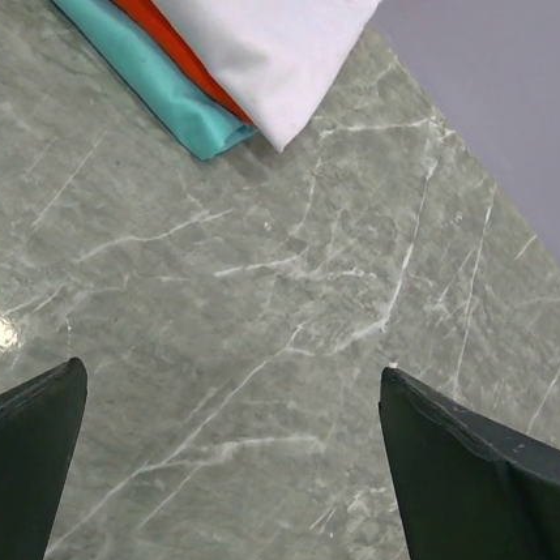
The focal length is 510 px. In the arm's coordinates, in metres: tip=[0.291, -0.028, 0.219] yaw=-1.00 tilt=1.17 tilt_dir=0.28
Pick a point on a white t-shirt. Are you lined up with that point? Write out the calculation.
White t-shirt: at (273, 52)
Going straight down, the gripper lands at: (61, 397)
Gap right in the picture ≈ 0.098 m
Gap up in the picture ≈ 0.230 m
Picture right, in the arm's axes = (cos(yaw), sin(yaw)) = (cos(-1.00), sin(-1.00)) = (0.540, -0.841)
Picture up, in the arm's axes = (-sin(yaw), cos(yaw)) = (0.841, 0.540)
Move = gap right × picture right + gap up × picture up = 0.098 × (0.540, -0.841) + 0.230 × (0.841, 0.540) = (0.246, 0.042) m
New position = tip + move = (0.291, -0.028) + (0.246, 0.042) = (0.537, 0.014) m
Distance to move = √(0.246² + 0.042²) = 0.250 m
Lined up (within 0.02 m)? 0.250 ≥ 0.02, so no
